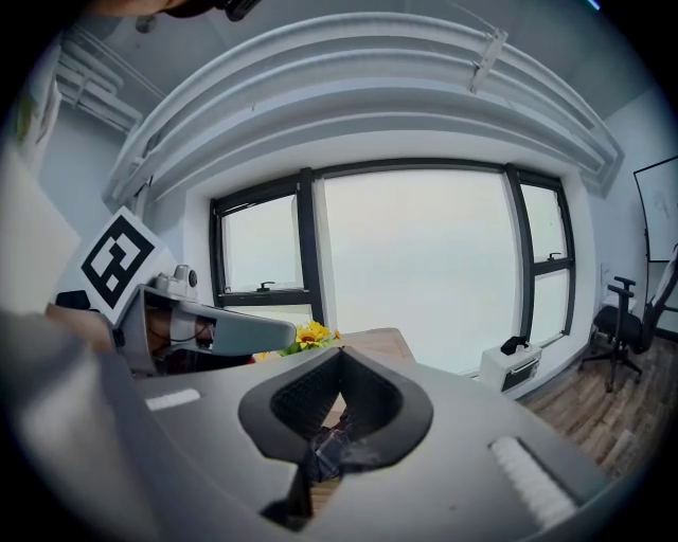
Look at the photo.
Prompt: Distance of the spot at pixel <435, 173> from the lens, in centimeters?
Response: 97.3 centimeters

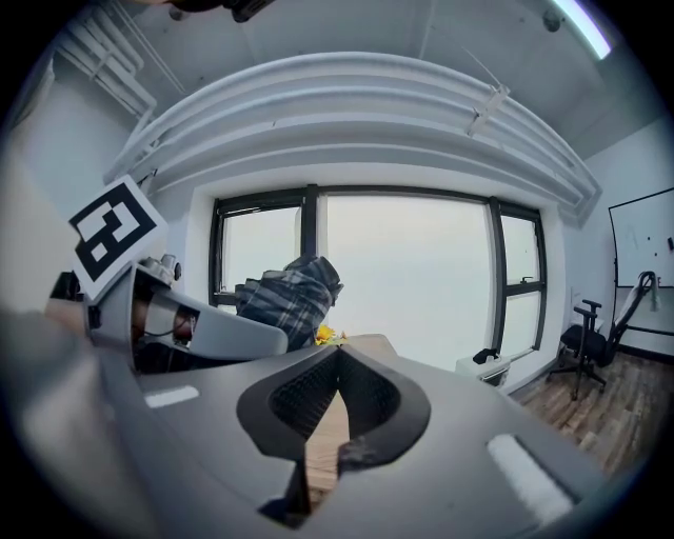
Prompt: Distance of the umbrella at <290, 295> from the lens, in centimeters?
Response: 14.2 centimeters

